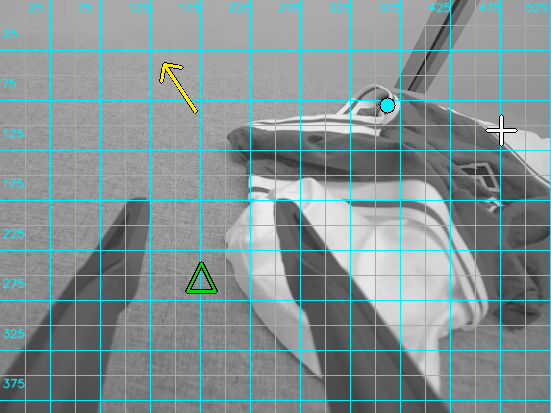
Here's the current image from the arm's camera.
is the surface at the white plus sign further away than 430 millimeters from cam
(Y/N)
N
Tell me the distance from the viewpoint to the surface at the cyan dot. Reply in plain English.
Around 263 millimeters.
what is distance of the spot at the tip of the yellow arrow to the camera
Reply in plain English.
The depth is 309 millimeters.
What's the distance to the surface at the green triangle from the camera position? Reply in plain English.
That's 152 millimeters.
